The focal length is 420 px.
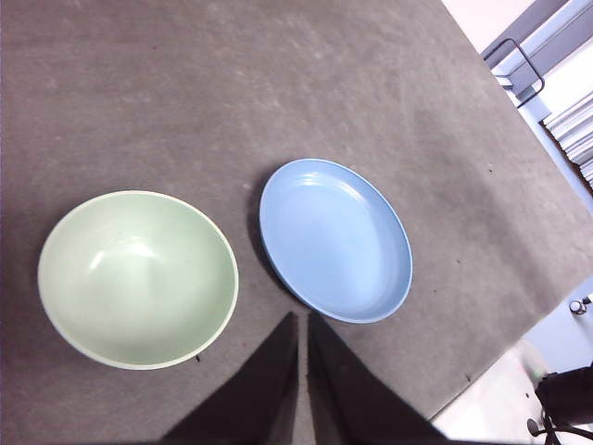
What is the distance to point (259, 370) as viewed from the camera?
88 mm

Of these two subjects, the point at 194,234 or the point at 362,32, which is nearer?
the point at 194,234

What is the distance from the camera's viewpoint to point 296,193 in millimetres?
485

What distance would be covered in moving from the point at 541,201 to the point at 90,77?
78.7cm

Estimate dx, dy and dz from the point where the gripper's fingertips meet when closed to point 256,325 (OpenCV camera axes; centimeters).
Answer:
(-4.5, 6.6, 26.6)

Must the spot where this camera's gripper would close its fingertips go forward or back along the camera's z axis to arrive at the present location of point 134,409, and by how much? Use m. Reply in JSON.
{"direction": "forward", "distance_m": 0.186}

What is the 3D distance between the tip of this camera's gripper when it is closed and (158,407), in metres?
0.249

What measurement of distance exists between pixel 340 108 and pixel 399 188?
0.489ft

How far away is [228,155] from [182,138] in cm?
5.2

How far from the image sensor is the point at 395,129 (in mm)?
673

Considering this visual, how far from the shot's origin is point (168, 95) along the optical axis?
0.467 metres

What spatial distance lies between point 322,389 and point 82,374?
0.277 meters

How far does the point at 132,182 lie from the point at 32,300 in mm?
134

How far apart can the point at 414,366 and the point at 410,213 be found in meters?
0.216

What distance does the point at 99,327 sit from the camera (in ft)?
1.008

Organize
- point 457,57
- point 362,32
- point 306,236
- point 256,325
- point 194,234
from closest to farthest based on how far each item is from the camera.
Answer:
point 194,234
point 256,325
point 306,236
point 362,32
point 457,57

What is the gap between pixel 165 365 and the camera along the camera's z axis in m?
0.282

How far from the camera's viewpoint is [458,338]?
1.693ft

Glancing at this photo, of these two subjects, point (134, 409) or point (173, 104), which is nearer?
point (134, 409)

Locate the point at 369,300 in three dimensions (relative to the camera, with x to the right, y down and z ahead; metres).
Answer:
(0.072, 0.085, 0.460)

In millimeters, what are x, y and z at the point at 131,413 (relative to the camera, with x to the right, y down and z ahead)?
(-125, 138, 307)

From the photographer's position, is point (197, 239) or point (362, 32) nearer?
point (197, 239)

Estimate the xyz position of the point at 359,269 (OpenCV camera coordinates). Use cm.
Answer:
(6.3, 5.3, 48.0)

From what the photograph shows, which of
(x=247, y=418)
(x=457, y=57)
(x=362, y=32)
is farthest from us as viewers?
(x=457, y=57)

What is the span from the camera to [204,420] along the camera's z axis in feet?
0.235

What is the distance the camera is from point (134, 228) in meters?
0.347

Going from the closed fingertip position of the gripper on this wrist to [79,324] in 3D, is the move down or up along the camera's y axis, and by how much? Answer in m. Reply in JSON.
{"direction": "down", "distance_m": 0.041}
